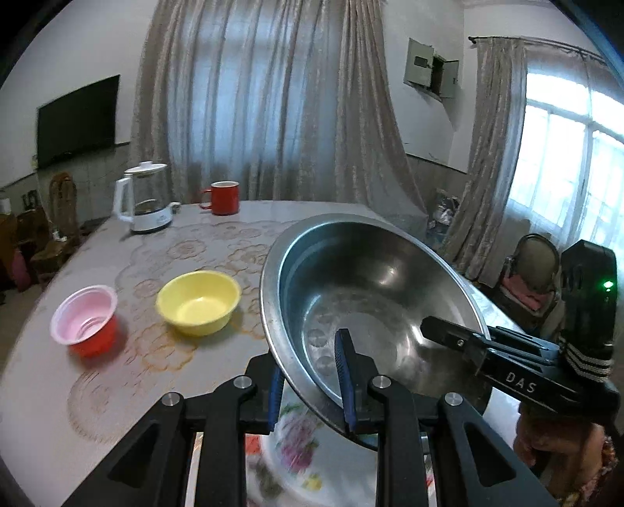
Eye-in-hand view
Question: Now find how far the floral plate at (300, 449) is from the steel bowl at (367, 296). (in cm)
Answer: 15 cm

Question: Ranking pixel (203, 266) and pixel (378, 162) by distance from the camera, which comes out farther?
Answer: pixel (378, 162)

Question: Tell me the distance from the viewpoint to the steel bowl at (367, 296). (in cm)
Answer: 20 cm

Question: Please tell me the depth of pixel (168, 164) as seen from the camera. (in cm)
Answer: 144 cm

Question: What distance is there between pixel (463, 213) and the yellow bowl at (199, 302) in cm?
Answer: 252 cm

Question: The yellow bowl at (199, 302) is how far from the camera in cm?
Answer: 34 cm

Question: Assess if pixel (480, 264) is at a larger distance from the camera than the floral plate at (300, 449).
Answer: yep

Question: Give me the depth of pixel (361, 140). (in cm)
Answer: 160 cm

